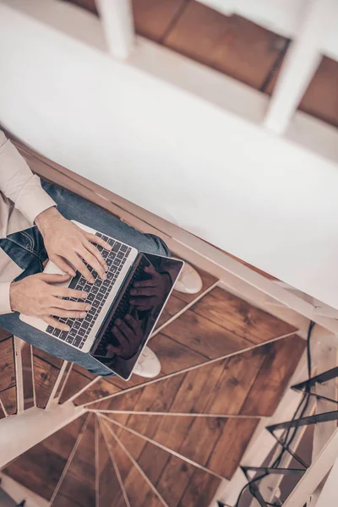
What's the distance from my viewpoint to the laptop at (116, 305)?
140.0 centimetres.
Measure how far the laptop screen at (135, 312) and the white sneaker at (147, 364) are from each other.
35.0 centimetres.
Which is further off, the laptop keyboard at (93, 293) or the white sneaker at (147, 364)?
The white sneaker.
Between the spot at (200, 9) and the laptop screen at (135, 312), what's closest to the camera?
The spot at (200, 9).
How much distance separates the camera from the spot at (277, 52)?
95.9 centimetres.
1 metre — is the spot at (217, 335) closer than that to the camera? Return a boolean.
False
